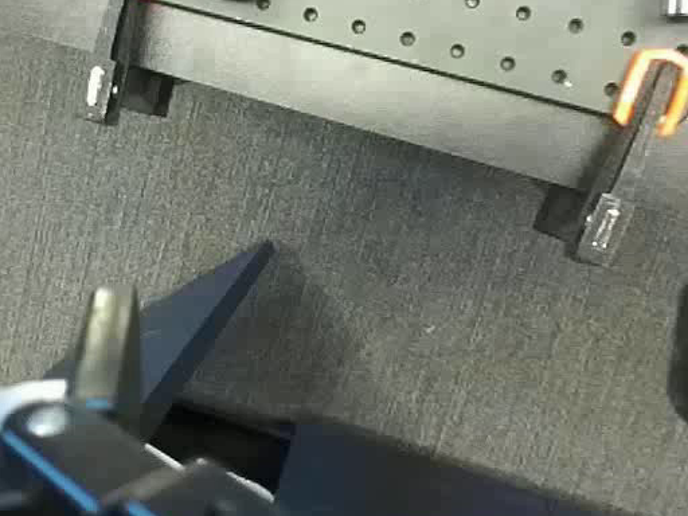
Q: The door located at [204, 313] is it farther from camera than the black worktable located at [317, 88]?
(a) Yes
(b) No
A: a
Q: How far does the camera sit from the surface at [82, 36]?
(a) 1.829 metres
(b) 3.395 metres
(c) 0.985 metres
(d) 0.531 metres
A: d
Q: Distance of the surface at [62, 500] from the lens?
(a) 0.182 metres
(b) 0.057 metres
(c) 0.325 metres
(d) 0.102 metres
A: d
